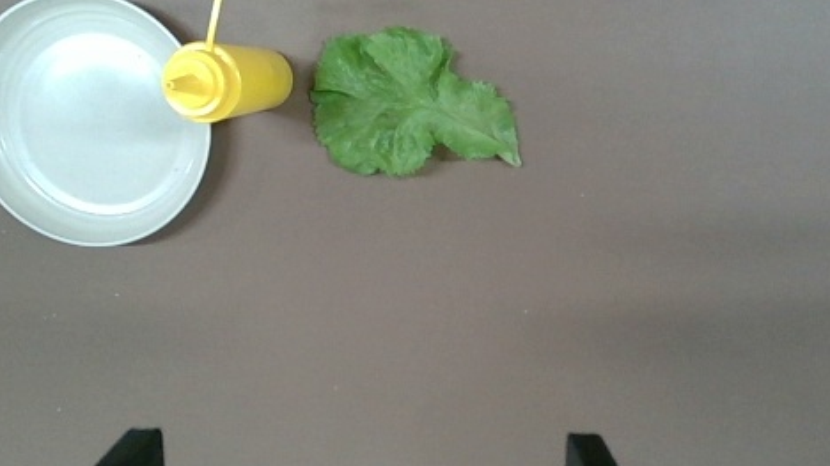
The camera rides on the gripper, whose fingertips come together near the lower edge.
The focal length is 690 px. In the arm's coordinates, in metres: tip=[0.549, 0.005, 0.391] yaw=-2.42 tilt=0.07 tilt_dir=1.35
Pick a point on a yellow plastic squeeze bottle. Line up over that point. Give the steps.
Yellow plastic squeeze bottle: at (217, 82)
Going straight down, the gripper lands at: (425, 198)
Error right in the picture ≈ -0.113 m
Error up in the picture ≈ 0.090 m
Picture right, in the arm's axes = (cos(yaw), sin(yaw)) = (cos(-2.42), sin(-2.42)) = (-0.751, -0.661)
Picture up, in the arm's axes = (-sin(yaw), cos(yaw)) = (0.661, -0.751)
Move = error right × picture right + error up × picture up = -0.113 × (-0.751, -0.661) + 0.090 × (0.661, -0.751) = (0.144, 0.007) m
Goal = tip + move = (0.549, 0.005) + (0.144, 0.007) = (0.693, 0.012) m
Distance to move = √(0.144² + 0.007²) = 0.144 m
Already lined up (within 0.02 m)? 0.144 ≥ 0.02, so no
